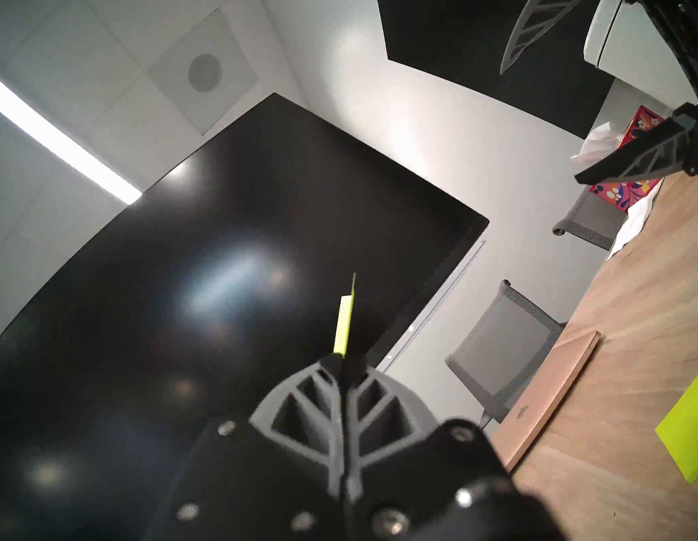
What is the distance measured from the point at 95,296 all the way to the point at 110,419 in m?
0.138

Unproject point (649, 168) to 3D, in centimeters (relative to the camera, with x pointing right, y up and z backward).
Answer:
(17.3, 5.9, -16.0)

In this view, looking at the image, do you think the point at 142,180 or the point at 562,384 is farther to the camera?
the point at 142,180

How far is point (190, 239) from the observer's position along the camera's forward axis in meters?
0.362

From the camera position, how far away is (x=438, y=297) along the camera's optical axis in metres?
2.470

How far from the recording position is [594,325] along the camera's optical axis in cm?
50.8

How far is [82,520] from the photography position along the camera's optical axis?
238 millimetres

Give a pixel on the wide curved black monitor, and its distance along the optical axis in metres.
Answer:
(205, 279), 0.341 metres

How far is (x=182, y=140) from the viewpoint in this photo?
207.7 centimetres

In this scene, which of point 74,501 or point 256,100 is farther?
point 256,100

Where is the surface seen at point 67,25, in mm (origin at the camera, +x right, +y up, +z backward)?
(-1332, 1169, -1160)

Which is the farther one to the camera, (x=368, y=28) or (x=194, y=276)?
(x=368, y=28)

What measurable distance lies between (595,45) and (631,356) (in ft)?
1.837

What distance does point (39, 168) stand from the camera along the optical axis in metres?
1.441

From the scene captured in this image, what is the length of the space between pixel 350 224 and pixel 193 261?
179mm

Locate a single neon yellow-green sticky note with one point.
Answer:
(343,326)

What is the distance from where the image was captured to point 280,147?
1.371 feet

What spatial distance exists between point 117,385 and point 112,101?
6.505 ft

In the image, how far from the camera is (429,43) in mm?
1262
